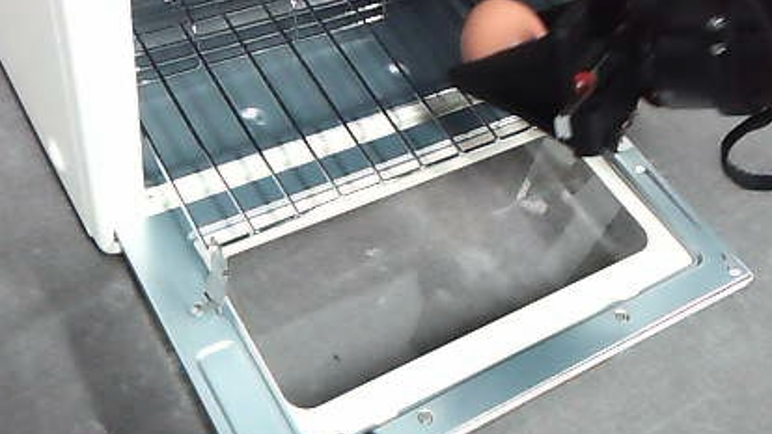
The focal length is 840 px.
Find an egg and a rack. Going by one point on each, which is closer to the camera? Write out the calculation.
Egg: pixel (502, 23), depth ≈ 43.8 cm
Rack: pixel (291, 73), depth ≈ 52.1 cm
Compare the depths: 43.8 < 52.1
Closer to the camera: egg
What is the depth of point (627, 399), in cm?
45.5
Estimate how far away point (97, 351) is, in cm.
42.0
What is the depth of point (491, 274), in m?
0.486
